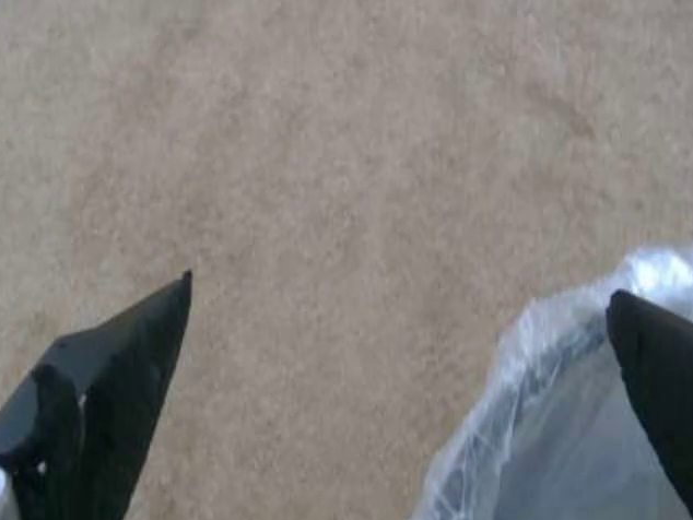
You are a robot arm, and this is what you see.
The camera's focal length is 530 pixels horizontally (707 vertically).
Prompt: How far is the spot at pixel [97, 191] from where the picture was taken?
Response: 554 millimeters

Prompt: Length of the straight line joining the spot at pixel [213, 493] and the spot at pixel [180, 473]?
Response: 31 millimeters

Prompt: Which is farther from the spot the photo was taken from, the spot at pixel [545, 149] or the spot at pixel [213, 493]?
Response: the spot at pixel [545, 149]

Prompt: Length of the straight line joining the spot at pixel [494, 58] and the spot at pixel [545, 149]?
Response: 101 millimeters

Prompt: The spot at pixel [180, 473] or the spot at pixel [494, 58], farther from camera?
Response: the spot at pixel [494, 58]

